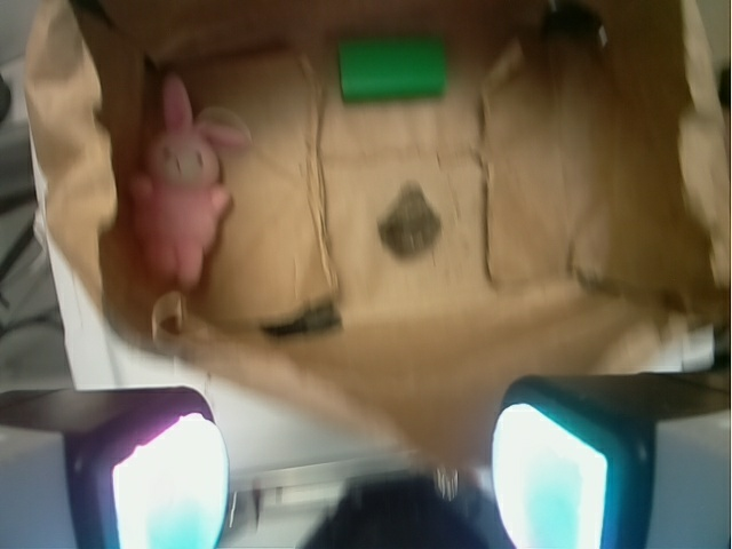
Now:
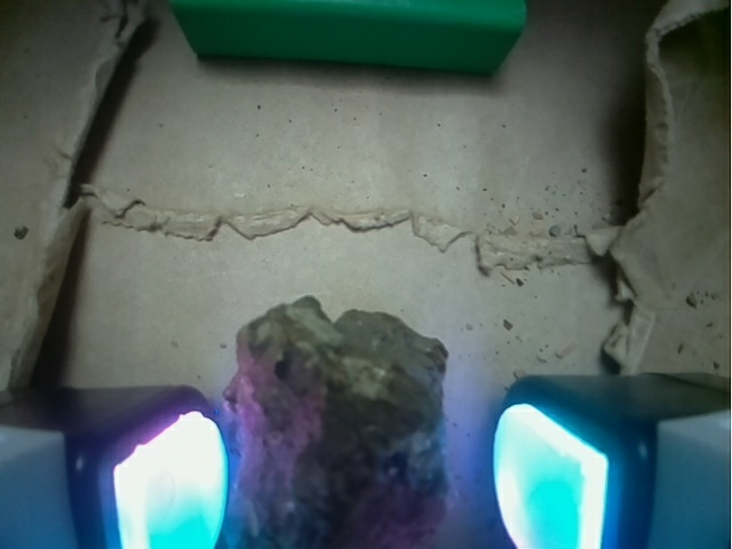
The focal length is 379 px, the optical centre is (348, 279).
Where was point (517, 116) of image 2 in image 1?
[448, 110]
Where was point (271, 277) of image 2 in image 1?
[378, 172]
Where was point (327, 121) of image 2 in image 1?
[388, 120]
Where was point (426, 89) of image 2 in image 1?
[418, 104]
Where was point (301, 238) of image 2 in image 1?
[385, 159]
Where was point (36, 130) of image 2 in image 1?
[296, 134]
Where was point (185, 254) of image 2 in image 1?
[353, 168]
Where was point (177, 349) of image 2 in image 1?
[356, 195]
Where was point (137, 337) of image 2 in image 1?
[344, 193]
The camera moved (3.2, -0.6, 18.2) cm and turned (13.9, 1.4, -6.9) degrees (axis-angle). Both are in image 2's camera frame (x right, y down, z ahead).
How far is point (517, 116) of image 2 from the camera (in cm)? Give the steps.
Match in image 1: (448, 110)
Lens distortion: small
Without the rotation = (448, 110) rotated by (-13.9, -1.4, 6.9) degrees = (444, 223)
Parallax in y = 223 - 116 = 107 px
Pixels from centre = 223 - 279 = -56 px
Depth = (focal length · move down - pixels from centre · move ahead) / parallax = (379 · (-0.6) - (-56) · 18.2) / 107 = (-227.4 - (-1019.2)) / 107 = 791.8 / 107 = 7.4 cm
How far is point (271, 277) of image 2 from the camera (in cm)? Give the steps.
Match in image 1: (378, 172)
Lens distortion: small
Without the rotation = (378, 172) rotated by (-13.9, -1.4, 6.9) degrees = (374, 270)
Parallax in x = 374 - 271 = 103 px
Pixels from centre = 374 - 348 = 26 px
Depth = (focal length · move right - pixels from centre · move ahead) / parallax = (379 · 3.2 - 26 · 18.2) / 103 = (1212.8 - 473.2) / 103 = 739.6 / 103 = 7.2 cm
